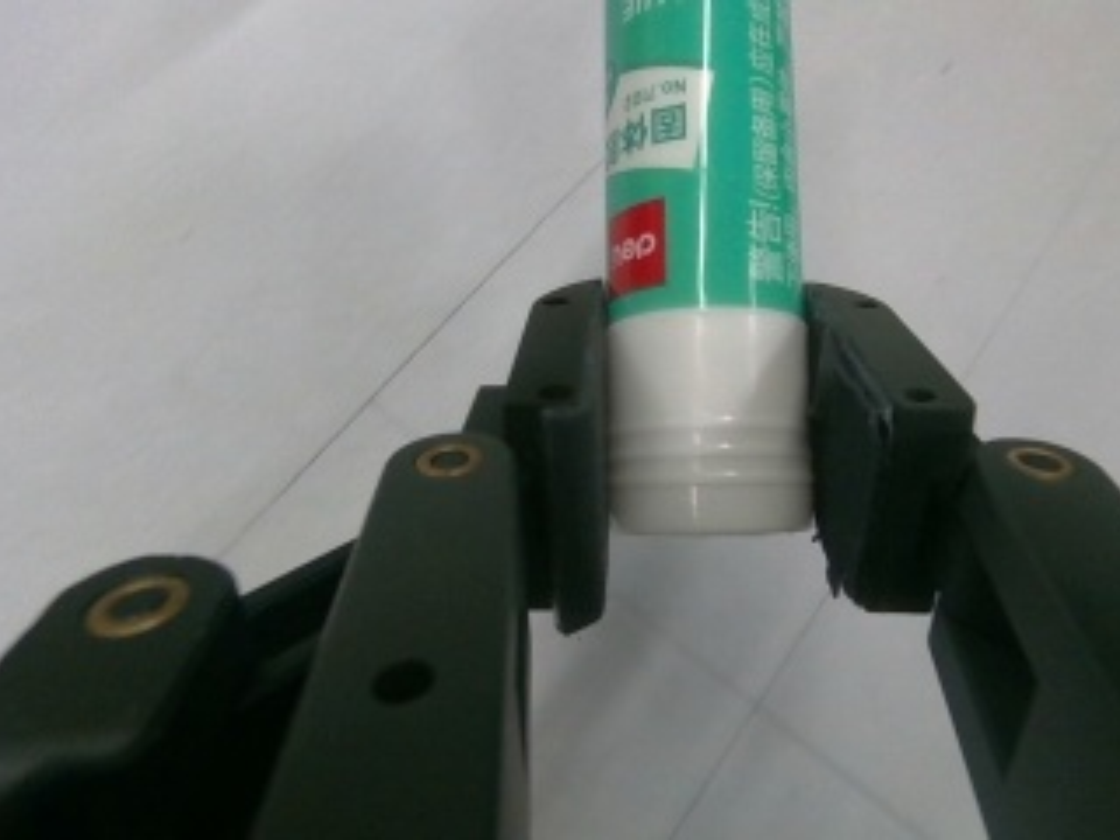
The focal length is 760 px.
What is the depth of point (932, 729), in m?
0.139
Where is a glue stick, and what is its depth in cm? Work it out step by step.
Location: (708, 453)
Opposite edges: (606, 267), (799, 264)
Size in the image = sqrt((799 - 606)^2 + (267 - 264)^2) = 193 px
True size ≈ 2.3 cm
Depth = focal length * true size / size in the image = 760 * 2.3 / 193 = 9.1 cm
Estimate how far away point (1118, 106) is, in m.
0.190
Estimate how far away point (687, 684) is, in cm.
13.6
